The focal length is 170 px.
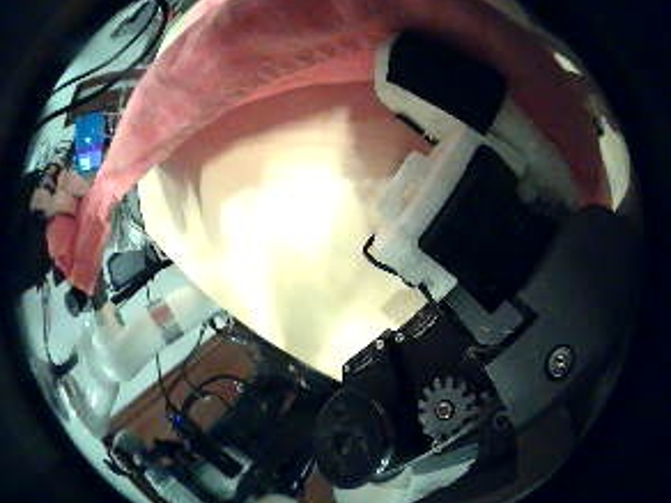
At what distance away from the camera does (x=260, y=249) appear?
0.167 meters

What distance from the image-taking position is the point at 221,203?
167mm

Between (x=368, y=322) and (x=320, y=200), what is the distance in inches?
4.41

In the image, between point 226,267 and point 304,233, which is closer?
point 304,233

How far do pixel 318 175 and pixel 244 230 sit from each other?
0.103 meters

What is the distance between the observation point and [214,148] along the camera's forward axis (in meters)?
0.143

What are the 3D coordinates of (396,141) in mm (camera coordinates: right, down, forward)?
(38, -66, 91)

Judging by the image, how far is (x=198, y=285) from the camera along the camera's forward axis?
0.287 metres

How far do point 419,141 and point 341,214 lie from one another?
0.230ft

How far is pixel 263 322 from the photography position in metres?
0.223

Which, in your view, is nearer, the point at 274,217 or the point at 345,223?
the point at 345,223

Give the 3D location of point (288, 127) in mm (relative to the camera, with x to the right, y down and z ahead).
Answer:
(-35, -94, 110)

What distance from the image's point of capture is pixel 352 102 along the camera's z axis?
0.291 feet

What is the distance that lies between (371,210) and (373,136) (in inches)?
1.87

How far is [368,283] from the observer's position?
13.4 centimetres

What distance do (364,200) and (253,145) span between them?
0.108m

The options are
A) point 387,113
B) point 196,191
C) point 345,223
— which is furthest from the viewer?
point 196,191

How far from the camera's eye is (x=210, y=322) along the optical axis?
391mm

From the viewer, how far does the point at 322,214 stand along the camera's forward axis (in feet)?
0.418

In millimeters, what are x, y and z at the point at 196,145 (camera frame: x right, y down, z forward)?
(-172, -133, 153)

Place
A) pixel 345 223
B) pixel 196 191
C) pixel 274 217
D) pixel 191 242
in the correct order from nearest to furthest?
pixel 345 223 < pixel 274 217 < pixel 196 191 < pixel 191 242

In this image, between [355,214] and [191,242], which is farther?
[191,242]

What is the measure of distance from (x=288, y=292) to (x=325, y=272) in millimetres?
56
